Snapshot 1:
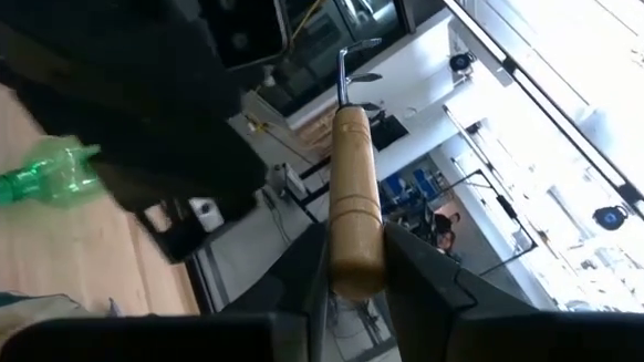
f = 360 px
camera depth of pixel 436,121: 501 centimeters
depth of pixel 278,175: 414 centimeters
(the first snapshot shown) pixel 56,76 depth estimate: 9 centimeters
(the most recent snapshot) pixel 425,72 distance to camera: 496 centimeters
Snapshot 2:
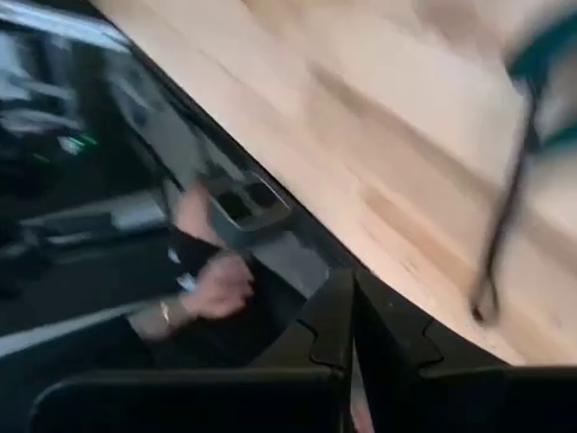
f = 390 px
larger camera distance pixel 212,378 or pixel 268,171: pixel 268,171
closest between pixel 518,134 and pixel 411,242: pixel 518,134
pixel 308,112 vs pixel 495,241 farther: pixel 308,112
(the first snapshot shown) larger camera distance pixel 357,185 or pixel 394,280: pixel 357,185
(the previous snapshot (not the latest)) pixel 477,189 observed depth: 457 centimeters
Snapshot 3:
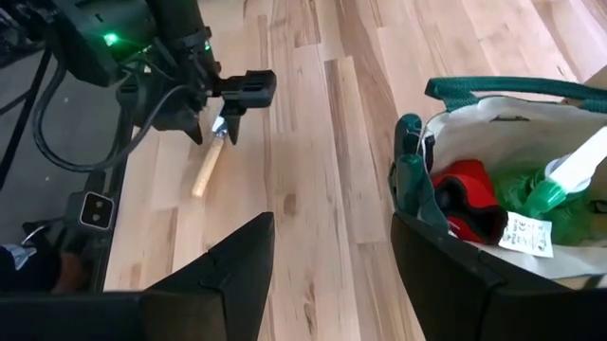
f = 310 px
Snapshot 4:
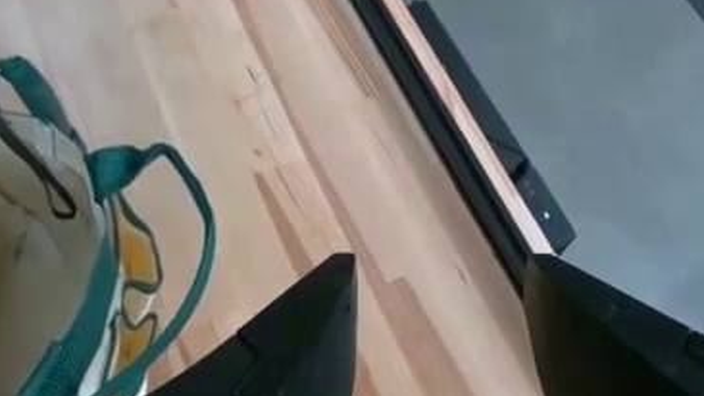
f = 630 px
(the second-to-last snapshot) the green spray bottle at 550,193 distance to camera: 18 centimeters
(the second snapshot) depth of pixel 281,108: 28 centimeters
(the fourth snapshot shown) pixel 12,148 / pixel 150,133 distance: 16 centimeters
